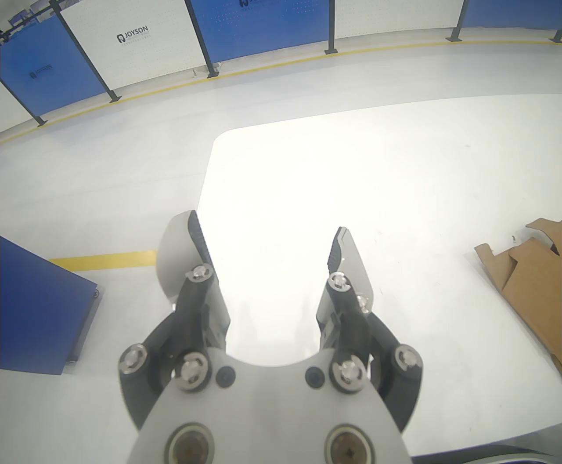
For this image, determine the depth of the spot at (466, 43). Roughly is fine. Spell it out. -> seven feet
For this image, determine the depth of the spot at (139, 45). Roughly is fine. Spell it out. -> eight feet
For this image, determine the depth of the spot at (225, 65). Roughly is fine. Spell it out. -> nine feet
For this image, determine the depth of the spot at (73, 174). Roughly is fine. Spell it out. -> seven feet
